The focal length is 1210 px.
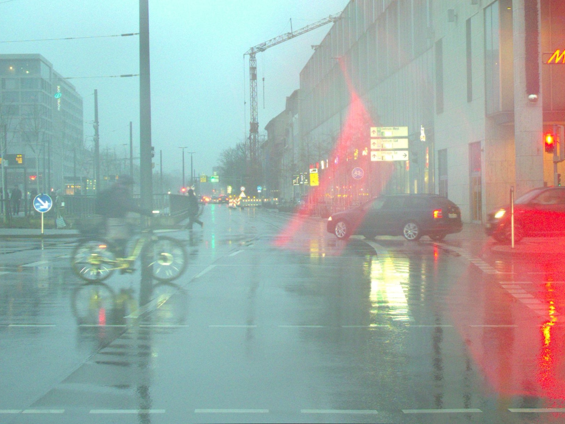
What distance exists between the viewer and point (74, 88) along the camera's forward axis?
39.4 m

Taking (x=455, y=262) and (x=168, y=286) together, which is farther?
(x=455, y=262)

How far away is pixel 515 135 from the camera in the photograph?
5085 cm

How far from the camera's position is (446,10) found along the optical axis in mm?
61474

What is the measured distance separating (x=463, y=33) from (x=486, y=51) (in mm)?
4911

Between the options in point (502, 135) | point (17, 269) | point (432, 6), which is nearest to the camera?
point (17, 269)

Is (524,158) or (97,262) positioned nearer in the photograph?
(97,262)

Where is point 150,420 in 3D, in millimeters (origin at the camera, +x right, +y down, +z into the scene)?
(-868, 1365, 7988)

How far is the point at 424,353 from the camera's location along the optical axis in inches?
2219

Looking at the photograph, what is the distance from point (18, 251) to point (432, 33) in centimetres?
2486

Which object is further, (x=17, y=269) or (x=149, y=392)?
(x=17, y=269)

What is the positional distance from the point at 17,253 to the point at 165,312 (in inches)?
846

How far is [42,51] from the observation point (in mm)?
38964

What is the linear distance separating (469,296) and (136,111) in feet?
73.6

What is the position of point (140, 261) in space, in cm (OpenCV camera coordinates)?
(-219, 76, 1870)

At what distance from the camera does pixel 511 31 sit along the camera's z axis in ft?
158

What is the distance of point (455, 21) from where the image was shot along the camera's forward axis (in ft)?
183

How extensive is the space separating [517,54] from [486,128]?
521cm

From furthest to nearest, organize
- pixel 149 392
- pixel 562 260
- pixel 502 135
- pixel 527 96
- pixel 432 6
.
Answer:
pixel 432 6 → pixel 502 135 → pixel 527 96 → pixel 562 260 → pixel 149 392

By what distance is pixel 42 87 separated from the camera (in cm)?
3916

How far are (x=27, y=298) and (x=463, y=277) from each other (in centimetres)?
2405

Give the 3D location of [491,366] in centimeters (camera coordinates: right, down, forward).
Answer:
(964, 708, 5587)

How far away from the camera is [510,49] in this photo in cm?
4819
